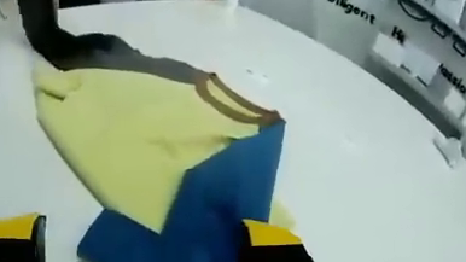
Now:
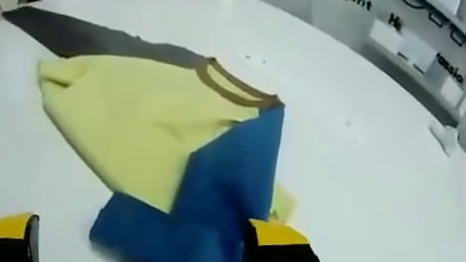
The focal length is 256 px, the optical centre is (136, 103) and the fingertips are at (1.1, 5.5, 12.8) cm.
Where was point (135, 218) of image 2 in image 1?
[124, 236]
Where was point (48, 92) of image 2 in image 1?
[43, 104]
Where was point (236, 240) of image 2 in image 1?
[227, 261]
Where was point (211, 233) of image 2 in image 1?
[203, 253]
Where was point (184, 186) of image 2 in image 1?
[177, 204]
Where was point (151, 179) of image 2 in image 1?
[143, 196]
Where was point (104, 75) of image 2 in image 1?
[101, 89]
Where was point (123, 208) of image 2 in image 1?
[113, 225]
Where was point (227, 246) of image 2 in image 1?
out of view
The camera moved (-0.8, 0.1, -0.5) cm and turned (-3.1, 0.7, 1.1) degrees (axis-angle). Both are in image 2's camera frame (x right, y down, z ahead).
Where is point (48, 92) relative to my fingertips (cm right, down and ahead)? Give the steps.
In image 1: (43, 104)
Lens distortion: small
Without the rotation = (43, 104) rotated by (3.1, -0.7, -1.1) degrees = (39, 92)
Disparity in x = 39 - 48 = -9 px, too small to triangulate
Depth ≈ 29.9 cm
Right of the camera ≈ -10.7 cm
Down from the camera ≈ -1.4 cm
Offset = (right, down, depth) - fingertips = (-10.7, -1.4, 29.9) - (1.1, 5.5, 12.8) = (-11.8, -6.9, 17.1) cm
If I closed now, would that point be between the fingertips? no
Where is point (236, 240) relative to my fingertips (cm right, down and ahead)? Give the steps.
In image 1: (227, 261)
Lens distortion: too large to triangulate
Depth ≈ 15.8 cm
Right of the camera ≈ 7.3 cm
Down from the camera ≈ 10.1 cm
Offset = (right, down, depth) - fingertips = (7.3, 10.1, 15.8) - (1.1, 5.5, 12.8) = (6.2, 4.6, 3.0) cm
If I closed now, would that point be between the fingertips? no
